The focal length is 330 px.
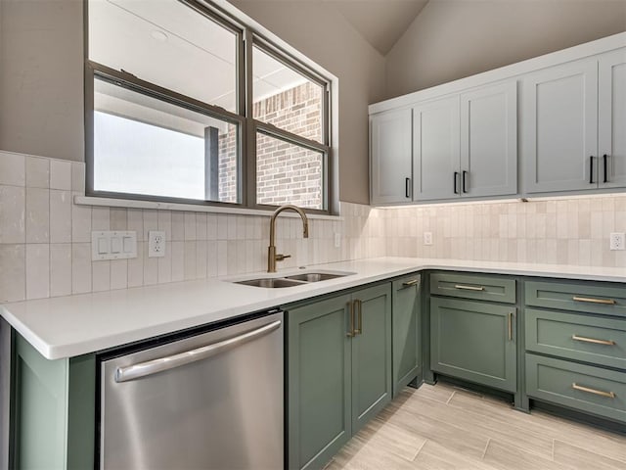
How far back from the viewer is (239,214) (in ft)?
6.24

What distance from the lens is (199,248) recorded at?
1695mm

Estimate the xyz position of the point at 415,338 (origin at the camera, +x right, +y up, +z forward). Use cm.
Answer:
(73, -73, 233)

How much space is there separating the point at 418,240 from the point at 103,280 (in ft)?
8.49

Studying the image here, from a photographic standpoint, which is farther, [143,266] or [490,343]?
[490,343]

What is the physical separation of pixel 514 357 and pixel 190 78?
8.54 feet

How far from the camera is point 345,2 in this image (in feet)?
8.68

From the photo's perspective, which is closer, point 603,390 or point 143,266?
point 143,266

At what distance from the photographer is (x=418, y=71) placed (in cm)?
310

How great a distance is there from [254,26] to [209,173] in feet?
3.23

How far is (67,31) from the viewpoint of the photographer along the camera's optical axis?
1.28m

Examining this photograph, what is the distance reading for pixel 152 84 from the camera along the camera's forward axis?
1.59m

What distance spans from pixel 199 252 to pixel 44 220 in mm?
647

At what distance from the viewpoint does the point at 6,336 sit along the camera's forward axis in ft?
3.66

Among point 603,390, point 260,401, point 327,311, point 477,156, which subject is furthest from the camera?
point 477,156

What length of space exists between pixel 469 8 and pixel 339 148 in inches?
65.3

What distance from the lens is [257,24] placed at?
203 centimetres

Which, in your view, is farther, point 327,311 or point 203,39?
point 203,39

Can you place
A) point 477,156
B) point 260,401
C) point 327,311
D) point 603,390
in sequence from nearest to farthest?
point 260,401 < point 327,311 < point 603,390 < point 477,156

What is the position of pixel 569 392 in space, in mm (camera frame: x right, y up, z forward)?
(1505, -920, 1920)

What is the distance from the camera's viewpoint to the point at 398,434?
1839 millimetres

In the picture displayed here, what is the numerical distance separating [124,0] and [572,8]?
2.95 meters

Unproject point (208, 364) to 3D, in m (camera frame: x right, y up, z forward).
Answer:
(-0.31, -0.39, 0.98)
